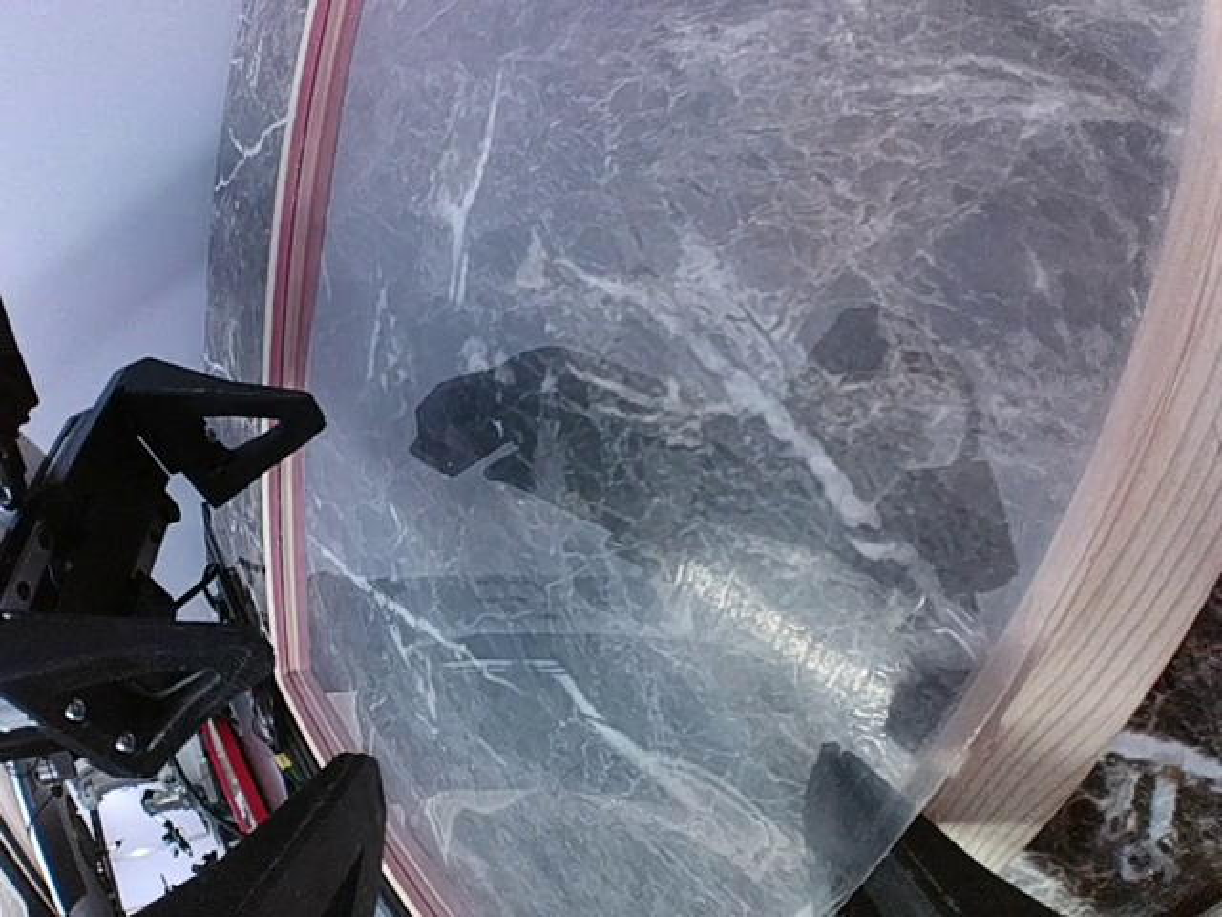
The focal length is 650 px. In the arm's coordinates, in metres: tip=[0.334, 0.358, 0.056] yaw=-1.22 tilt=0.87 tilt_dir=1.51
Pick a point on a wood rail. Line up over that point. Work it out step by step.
Wood rail: at (1146, 574)
Spot straight below the gripper: (752, 700)
Gap right in the image ~ 0.066 m
Gap up in the image ~ 0.044 m
Image right, in the arm's axes = (cos(yaw), sin(yaw)) = (cos(-1.22), sin(-1.22)) = (0.344, -0.939)
Image up, in the arm's axes = (-sin(yaw), cos(yaw)) = (0.939, 0.344)
Move = gap right * image right + gap up * image up = 0.066 * (0.344, -0.939) + 0.044 * (0.939, 0.344) = (0.064, -0.047) m
New position = tip + move = (0.334, 0.358) + (0.064, -0.047) = (0.398, 0.311) m
Length of the move = sqrt(0.064**2 + (-0.047)**2) = 0.079 m
Already lined up (within 0.02 m)? 0.079 >= 0.02, so no
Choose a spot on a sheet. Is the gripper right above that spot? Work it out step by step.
Sheet: at (726, 383)
Spot straight below the gripper: (752, 700)
Gap right in the image ~ -0.009 m
Gap up in the image ~ 0.062 m
Image right, in the arm's axes = (cos(yaw), sin(yaw)) = (cos(-1.22), sin(-1.22)) = (0.344, -0.939)
Image up, in the arm's axes = (-sin(yaw), cos(yaw)) = (0.939, 0.344)
Move = gap right * image right + gap up * image up = -0.009 * (0.344, -0.939) + 0.062 * (0.939, 0.344) = (0.055, 0.030) m
New position = tip + move = (0.334, 0.358) + (0.055, 0.030) = (0.389, 0.388) m
Length of the move = sqrt(0.055**2 + 0.030**2) = 0.063 m
Lined up (within 0.02 m)? 0.063 >= 0.02, so no
